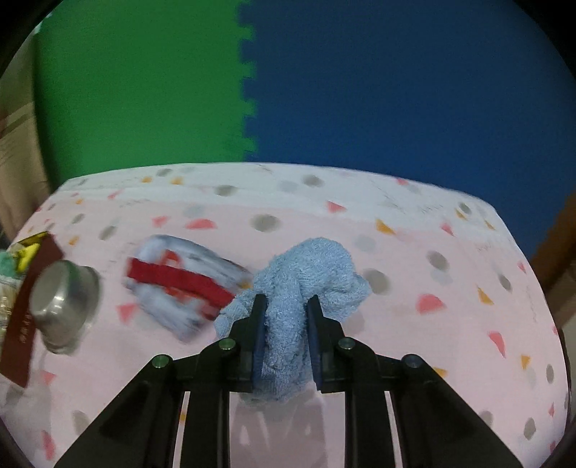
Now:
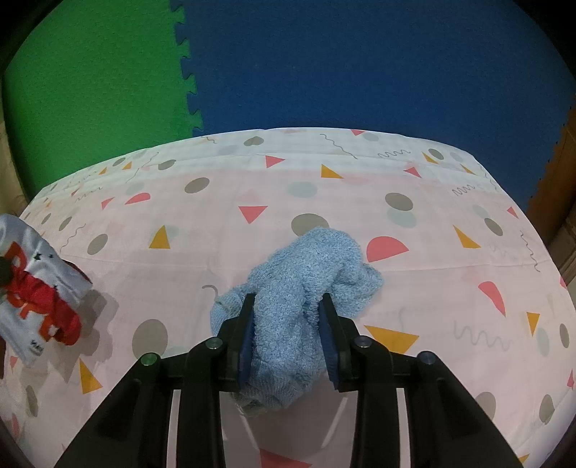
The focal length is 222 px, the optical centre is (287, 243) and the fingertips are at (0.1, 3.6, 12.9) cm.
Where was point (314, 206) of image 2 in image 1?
[374, 262]
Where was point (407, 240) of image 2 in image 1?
[442, 296]
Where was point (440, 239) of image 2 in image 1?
[465, 295]
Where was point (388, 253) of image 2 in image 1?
[429, 307]
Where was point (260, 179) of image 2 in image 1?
[326, 226]
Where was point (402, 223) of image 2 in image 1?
[439, 281]
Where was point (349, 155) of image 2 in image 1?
[397, 208]
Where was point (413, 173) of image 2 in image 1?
[448, 231]
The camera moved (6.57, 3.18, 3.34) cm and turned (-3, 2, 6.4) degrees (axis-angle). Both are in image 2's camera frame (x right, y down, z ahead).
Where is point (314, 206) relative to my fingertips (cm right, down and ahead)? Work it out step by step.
Same point in image 1: (374, 262)
Lens distortion: too large to triangulate
Estimated depth ≈ 20.3 cm
Right of the camera = (x - centre x) * depth / focal length = (314 - 287) * 20.3 / 222 = 2.5 cm
Down from the camera = (y - centre y) * depth / focal length = (206 - 243) * 20.3 / 222 = -3.4 cm
Offset = (right, down, depth) - fingertips = (2.5, -3.4, 20.3) - (0.1, 3.6, 12.9) = (2.4, -7.0, 7.4) cm
Between the fingers? no
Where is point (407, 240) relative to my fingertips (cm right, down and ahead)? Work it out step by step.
Same point in image 1: (442, 296)
Lens distortion: too large to triangulate
Estimated depth ≈ 17.1 cm
Right of the camera ≈ 10.3 cm
Down from the camera ≈ -0.3 cm
Offset = (right, down, depth) - fingertips = (10.3, -0.3, 17.1) - (0.1, 3.6, 12.9) = (10.2, -3.9, 4.2) cm
Between the fingers? no
